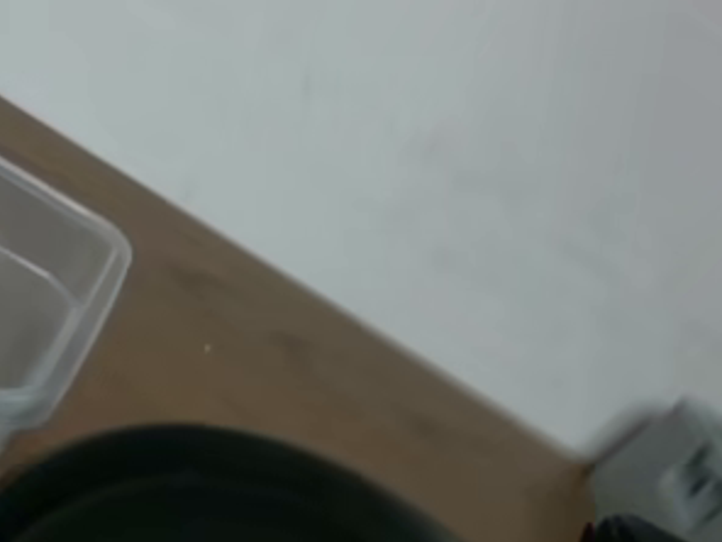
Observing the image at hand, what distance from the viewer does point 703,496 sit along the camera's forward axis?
0.566 m

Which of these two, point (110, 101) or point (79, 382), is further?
point (110, 101)

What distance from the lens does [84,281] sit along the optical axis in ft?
0.976

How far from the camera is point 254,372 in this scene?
47.7cm

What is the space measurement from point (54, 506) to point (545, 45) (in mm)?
435

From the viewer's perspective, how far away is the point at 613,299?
0.638 metres

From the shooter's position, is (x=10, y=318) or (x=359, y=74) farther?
(x=359, y=74)

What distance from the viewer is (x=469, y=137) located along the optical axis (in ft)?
1.924

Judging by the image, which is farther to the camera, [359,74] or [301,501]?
[359,74]

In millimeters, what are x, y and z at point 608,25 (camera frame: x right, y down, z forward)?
(158, -161, 558)

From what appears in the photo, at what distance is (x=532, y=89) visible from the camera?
57.3cm

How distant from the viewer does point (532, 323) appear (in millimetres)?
645

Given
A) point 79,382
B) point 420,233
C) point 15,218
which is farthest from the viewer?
point 420,233

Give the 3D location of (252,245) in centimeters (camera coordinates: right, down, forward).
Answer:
(-8.7, -2.0, 61.8)

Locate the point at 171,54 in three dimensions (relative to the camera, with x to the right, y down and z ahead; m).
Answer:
(-0.137, -0.156, 0.558)

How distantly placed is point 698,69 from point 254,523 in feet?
1.382

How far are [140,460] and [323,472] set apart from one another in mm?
105

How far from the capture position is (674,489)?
576 mm

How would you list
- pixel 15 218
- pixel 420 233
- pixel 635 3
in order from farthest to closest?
1. pixel 420 233
2. pixel 635 3
3. pixel 15 218

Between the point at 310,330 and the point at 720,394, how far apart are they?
33.0 centimetres

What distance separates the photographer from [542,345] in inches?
25.73

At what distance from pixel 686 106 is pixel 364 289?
0.253m

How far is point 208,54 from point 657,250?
1.160 feet
